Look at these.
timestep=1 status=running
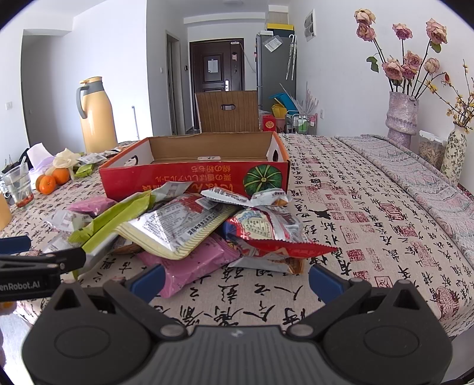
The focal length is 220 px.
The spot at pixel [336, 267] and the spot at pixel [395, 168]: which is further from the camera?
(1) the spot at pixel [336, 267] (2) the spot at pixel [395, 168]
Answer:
2
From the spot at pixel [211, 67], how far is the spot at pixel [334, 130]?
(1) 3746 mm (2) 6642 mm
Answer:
1
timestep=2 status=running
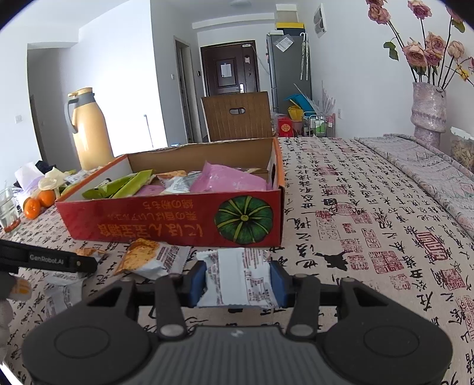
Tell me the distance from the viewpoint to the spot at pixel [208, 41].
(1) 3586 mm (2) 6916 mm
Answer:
1
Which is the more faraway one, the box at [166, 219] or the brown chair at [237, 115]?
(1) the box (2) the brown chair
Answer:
2
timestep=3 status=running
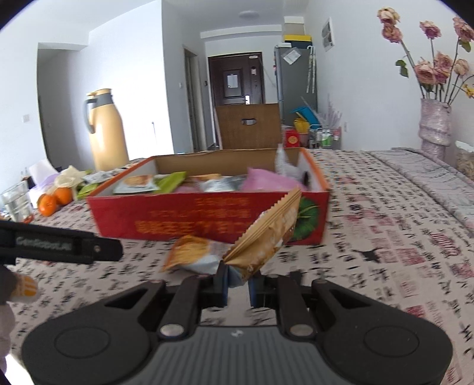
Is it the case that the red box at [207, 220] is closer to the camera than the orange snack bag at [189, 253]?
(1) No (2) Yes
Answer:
1
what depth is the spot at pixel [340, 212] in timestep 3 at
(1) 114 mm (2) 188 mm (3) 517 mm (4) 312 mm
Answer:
4
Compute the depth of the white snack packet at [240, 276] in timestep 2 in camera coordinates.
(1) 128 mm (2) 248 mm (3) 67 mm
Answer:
1
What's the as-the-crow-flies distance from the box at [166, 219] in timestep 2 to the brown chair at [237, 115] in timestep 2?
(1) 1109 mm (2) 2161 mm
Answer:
1
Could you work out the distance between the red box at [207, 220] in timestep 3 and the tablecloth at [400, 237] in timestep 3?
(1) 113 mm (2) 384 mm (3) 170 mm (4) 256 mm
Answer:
4
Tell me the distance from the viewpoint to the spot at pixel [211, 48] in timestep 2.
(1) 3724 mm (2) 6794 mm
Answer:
1
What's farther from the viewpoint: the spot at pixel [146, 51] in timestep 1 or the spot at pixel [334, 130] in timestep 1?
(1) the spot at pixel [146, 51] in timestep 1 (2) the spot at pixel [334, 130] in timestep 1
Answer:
1
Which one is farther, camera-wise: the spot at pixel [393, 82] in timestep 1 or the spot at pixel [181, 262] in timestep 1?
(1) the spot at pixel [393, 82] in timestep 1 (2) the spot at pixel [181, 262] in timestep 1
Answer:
1
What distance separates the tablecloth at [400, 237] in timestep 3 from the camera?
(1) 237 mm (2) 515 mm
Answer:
1
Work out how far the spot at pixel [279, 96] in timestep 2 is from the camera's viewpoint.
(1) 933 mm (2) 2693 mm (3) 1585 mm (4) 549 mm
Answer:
2
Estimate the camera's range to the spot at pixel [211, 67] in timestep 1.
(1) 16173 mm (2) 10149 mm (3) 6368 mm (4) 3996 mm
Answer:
4
